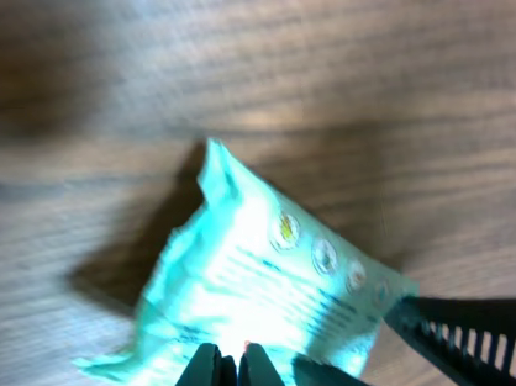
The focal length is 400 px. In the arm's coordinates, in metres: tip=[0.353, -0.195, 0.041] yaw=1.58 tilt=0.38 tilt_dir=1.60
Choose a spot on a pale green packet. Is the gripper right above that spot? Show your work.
Pale green packet: pixel (264, 281)
Going straight down, the gripper lands at: (188, 304)
Gap right in the picture ≈ 0.025 m
Gap up in the picture ≈ 0.003 m
Picture right, in the arm's axes = (cos(yaw), sin(yaw)) = (cos(1.58), sin(1.58)) = (-0.009, 1.000)
Picture up, in the arm's axes = (-sin(yaw), cos(yaw)) = (-1.000, -0.009)
Move = gap right × picture right + gap up × picture up = 0.025 × (-0.009, 1.000) + 0.003 × (-1.000, -0.009) = (-0.003, 0.025) m
Goal = tip + move = (0.353, -0.195) + (-0.003, 0.025) = (0.350, -0.170) m
Distance to move = √((-0.003)² + 0.025²) = 0.025 m
Lined up (within 0.02 m)? 0.025 ≥ 0.02, so no
